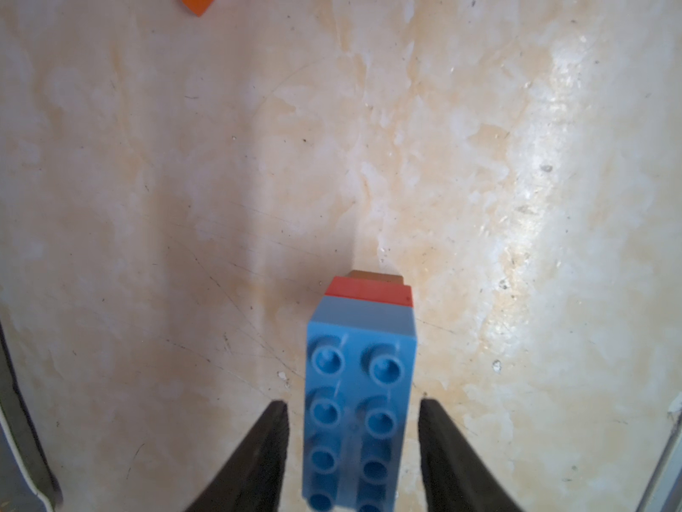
distance from camera to the blue studded brick at (358, 376) ... 80 mm
distance between the spot at (666, 451) and the blue studded brick at (358, 376) ... 230 mm
measured distance the spot at (167, 286) to the spot at (114, 132) ... 97 mm
the spot at (450, 476) observed depth ... 65 mm
depth reading for the spot at (114, 132) ... 186 mm
less depth (the spot at (244, 443) vs the spot at (666, 451)) ... The spot at (244, 443)
depth at the spot at (504, 148) ... 147 mm
